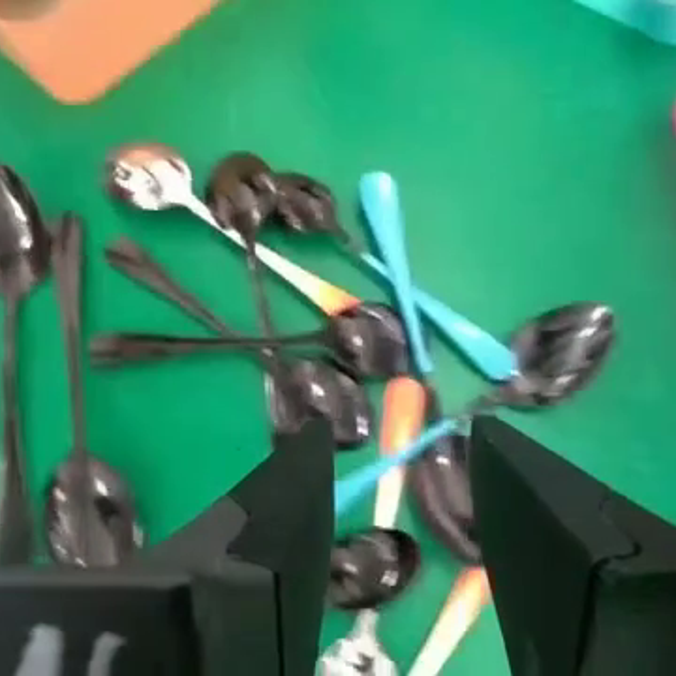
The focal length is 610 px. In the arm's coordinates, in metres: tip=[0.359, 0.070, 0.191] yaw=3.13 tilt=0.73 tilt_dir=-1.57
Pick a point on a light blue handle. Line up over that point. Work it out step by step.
Light blue handle: pixel (353, 487)
Where the gripper would land: (365, 524)
Error right in the picture ≈ -0.005 m
Error up in the picture ≈ 0.017 m
Picture right, in the arm's axes = (cos(yaw), sin(yaw)) = (cos(3.13), sin(3.13)) = (-1.000, 0.012)
Picture up, in the arm's axes = (-sin(yaw), cos(yaw)) = (-0.012, -1.000)
Move = error right × picture right + error up × picture up = -0.005 × (-1.000, 0.012) + 0.017 × (-0.012, -1.000) = (0.005, -0.017) m
Goal = tip + move = (0.359, 0.070) + (0.005, -0.017) = (0.364, 0.053) m
Length of the move = √(0.005² + (-0.017)²) = 0.018 m
Already lined up (within 0.02 m)? 0.018 < 0.02, so yes
